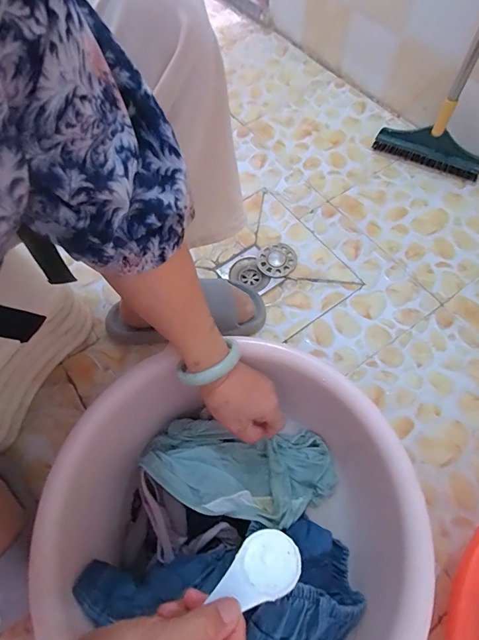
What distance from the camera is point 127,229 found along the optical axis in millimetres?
287

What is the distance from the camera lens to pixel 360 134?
85.6cm

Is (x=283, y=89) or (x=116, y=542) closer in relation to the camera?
(x=116, y=542)

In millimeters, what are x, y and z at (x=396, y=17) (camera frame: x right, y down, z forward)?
(315, -605, 743)

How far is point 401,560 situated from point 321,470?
130 millimetres

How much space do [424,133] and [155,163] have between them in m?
0.697

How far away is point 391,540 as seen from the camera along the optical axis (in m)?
0.417

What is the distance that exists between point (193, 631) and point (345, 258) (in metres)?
0.606

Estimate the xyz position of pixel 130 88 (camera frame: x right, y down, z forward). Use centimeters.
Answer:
(-7.6, -16.1, 25.8)

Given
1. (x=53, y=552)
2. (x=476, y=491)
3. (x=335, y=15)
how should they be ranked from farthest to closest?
(x=335, y=15), (x=476, y=491), (x=53, y=552)

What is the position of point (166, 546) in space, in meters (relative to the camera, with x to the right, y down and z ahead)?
(-0.085, 0.264, 0.433)

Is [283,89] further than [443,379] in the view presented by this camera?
Yes

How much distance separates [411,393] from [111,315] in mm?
506

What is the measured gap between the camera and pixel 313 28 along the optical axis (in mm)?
908

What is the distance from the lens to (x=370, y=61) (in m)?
0.846

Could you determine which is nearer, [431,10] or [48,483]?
[48,483]

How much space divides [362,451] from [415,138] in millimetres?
660

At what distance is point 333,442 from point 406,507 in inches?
4.80

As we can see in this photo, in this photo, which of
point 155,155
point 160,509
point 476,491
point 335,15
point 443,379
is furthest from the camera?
point 335,15

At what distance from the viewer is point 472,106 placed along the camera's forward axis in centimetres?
73.0

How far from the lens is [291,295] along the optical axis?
2.241 ft

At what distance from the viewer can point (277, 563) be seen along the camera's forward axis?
307 mm

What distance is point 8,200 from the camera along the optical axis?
19.6 centimetres
